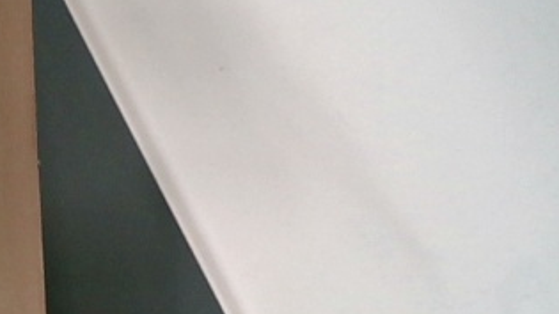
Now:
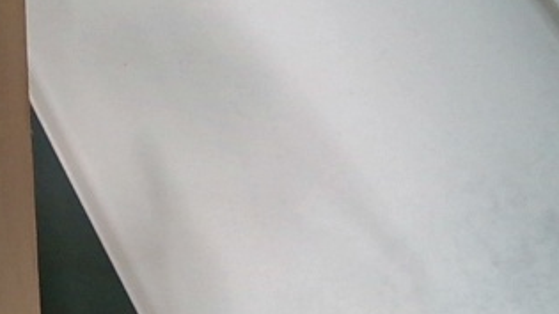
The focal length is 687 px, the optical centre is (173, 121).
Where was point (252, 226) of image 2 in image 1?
[361, 247]
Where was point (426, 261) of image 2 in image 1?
[555, 292]
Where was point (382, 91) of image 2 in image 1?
[509, 107]
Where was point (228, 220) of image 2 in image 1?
[333, 240]
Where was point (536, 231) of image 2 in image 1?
out of view
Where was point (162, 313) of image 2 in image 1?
out of view
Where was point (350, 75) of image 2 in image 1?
[473, 89]
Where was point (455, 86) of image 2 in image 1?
out of view
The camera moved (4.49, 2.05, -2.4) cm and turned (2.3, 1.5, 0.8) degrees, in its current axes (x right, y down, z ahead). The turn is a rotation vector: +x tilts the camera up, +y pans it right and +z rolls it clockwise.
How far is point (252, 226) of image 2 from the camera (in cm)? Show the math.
Match in image 1: (361, 247)
Lens distortion: small
Corrected for the turn = (361, 247) rotated by (-2.3, -1.5, -0.8) degrees = (345, 272)
Disparity in x = 345 - 252 = 93 px
Pixels from centre = 345 - 173 = 172 px
Depth = (focal length · move right - pixels from centre · move ahead) / disparity = (687 · 4.49 - 172 · (-2.4)) / 93 = (3084.63 - (-412.8)) / 93 = 3497.43 / 93 = 37.6 cm
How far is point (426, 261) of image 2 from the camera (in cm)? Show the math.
Match in image 1: (555, 292)
Lens distortion: small
Corrected for the turn = (555, 292) rotated by (-2.3, -1.5, -0.8) degrees = (538, 314)
Disparity in x = 538 - 426 = 112 px
Pixels from centre = 538 - 173 = 365 px
Depth = (focal length · move right - pixels from centre · move ahead) / disparity = (687 · 4.49 - 365 · (-2.4)) / 112 = (3084.63 - (-876)) / 112 = 3960.63 / 112 = 35.4 cm
